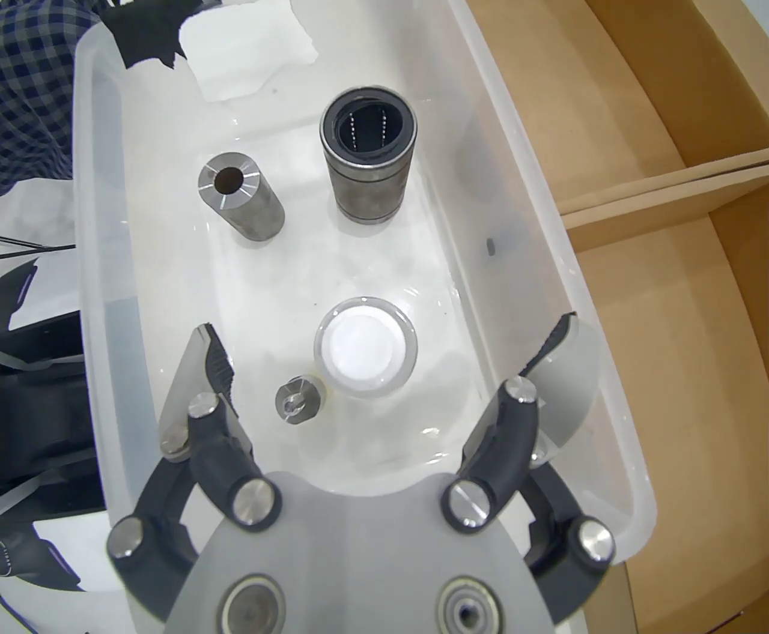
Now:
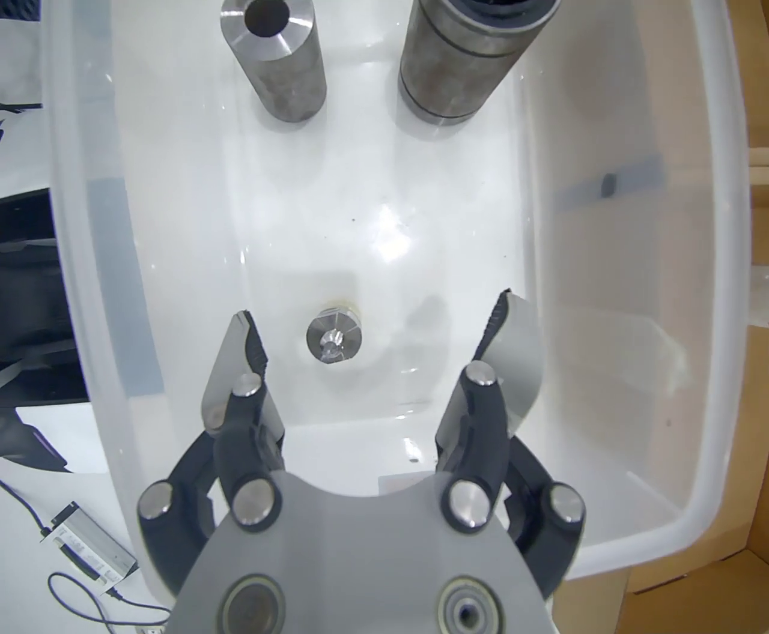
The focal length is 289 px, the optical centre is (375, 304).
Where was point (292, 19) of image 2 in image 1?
[245, 180]
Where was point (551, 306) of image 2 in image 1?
[492, 348]
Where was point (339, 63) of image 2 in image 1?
[292, 196]
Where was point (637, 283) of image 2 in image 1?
[528, 314]
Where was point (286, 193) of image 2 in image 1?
[261, 292]
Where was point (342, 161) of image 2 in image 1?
[302, 262]
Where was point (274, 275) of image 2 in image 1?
[255, 359]
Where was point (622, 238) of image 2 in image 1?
[510, 282]
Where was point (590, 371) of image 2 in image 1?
hidden
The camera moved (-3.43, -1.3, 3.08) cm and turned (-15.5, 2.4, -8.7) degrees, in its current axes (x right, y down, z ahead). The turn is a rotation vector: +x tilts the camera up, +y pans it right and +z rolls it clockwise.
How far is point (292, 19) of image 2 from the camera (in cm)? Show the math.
Match in image 1: (245, 180)
Lens distortion: too large to triangulate
Estimated depth ≈ 10.6 cm
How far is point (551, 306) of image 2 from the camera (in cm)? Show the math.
Match in image 1: (492, 348)
Lens distortion: small
Without the rotation = (492, 348) rotated by (15.5, -2.4, 8.7) degrees = (475, 285)
Parallax in x = 475 - 551 = -76 px
Pixels from centre = 475 - 375 = 100 px
Depth = (focal length * move right - pixels from centre * move ahead) / parallax = (289 * (-3.43) - 100 * 3.08) / (-76) = (-991.27 - 308) / (-76) = -1299.27 / (-76) = 17.1 cm
